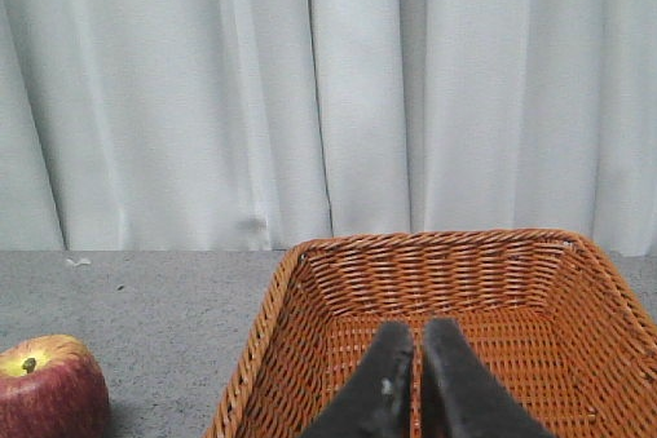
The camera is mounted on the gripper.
Prompt: Along the direction of approach, how far does the reddish apple at (x=53, y=386) lie ahead of the tips, in meters? Return JSON.
Response: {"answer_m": 0.196}

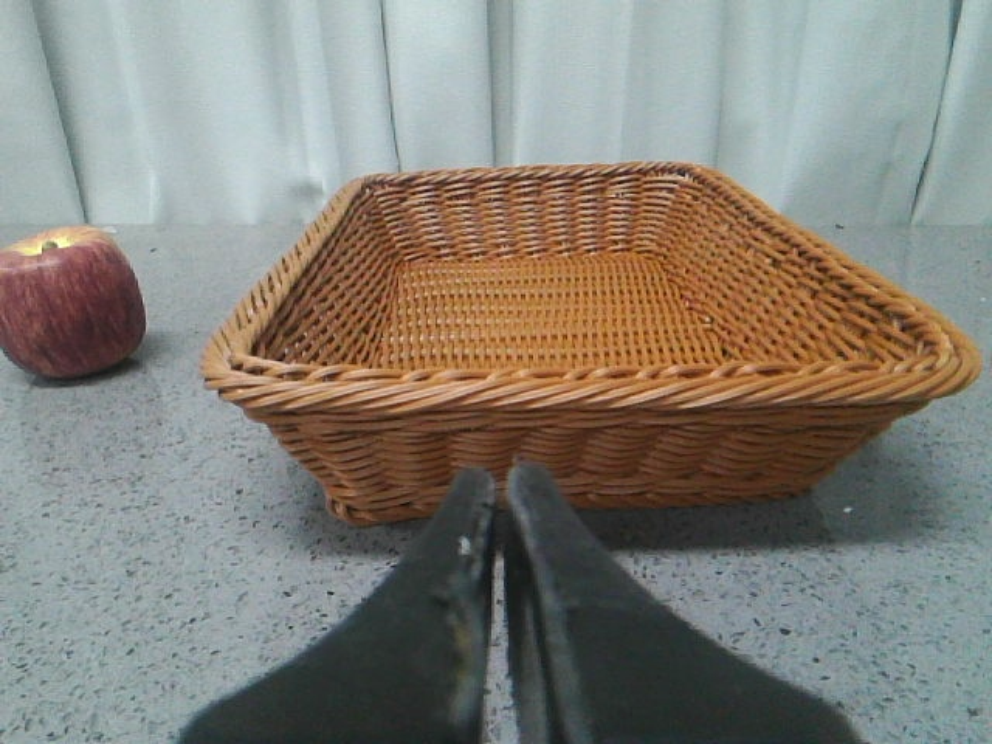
Prompt: Along the direction of approach, how far does the reddish apple at (x=70, y=295) lie ahead of the tips, in meters? Return JSON.
Response: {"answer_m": 0.241}

